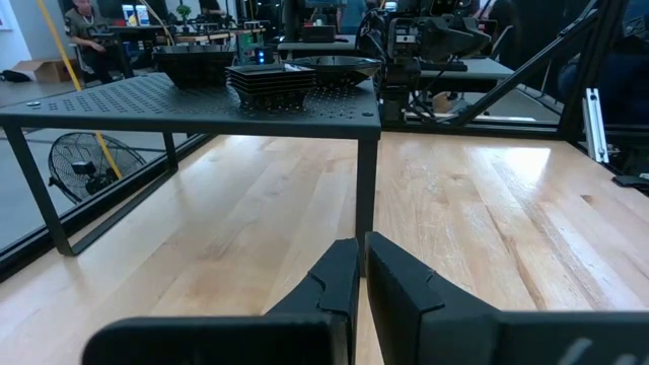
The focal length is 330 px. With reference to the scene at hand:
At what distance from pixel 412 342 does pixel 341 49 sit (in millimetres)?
1224

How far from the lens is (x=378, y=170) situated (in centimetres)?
55.6

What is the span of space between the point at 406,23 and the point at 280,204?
359mm

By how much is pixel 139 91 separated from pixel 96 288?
203 millimetres

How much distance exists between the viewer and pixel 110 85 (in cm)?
37.2

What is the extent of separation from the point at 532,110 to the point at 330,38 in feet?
2.461

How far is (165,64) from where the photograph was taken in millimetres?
347

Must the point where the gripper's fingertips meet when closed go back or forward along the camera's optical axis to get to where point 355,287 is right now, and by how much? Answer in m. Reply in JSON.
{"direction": "back", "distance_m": 0.036}

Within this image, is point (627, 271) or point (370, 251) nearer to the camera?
point (370, 251)

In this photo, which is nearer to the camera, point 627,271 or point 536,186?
point 627,271

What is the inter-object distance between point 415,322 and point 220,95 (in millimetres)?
317

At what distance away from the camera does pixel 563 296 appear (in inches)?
11.91

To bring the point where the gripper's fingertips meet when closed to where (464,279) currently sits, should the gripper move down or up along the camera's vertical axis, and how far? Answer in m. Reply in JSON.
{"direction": "down", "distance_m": 0.074}

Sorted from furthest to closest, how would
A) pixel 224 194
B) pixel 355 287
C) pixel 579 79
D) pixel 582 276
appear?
pixel 579 79
pixel 224 194
pixel 582 276
pixel 355 287

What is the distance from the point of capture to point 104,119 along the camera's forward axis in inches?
10.18

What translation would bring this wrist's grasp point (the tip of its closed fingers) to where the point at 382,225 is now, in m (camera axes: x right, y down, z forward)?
(0.059, 0.030, 0.301)

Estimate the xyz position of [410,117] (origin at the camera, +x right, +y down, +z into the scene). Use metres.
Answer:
(0.193, -0.161, 0.764)

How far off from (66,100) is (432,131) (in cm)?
65.0

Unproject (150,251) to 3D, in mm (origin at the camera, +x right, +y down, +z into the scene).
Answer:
(-199, 74, 368)

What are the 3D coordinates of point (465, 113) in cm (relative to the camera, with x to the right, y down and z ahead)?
(30.5, -16.1, 72.0)

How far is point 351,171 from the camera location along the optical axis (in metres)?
0.555

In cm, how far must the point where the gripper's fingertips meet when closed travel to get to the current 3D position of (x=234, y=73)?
23.0

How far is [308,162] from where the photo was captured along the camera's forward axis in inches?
23.12

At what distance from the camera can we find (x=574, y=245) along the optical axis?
14.57 inches

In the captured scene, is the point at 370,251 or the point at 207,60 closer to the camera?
the point at 370,251

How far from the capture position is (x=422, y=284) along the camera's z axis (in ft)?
0.226

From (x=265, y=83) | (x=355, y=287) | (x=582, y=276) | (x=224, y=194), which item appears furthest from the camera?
(x=224, y=194)
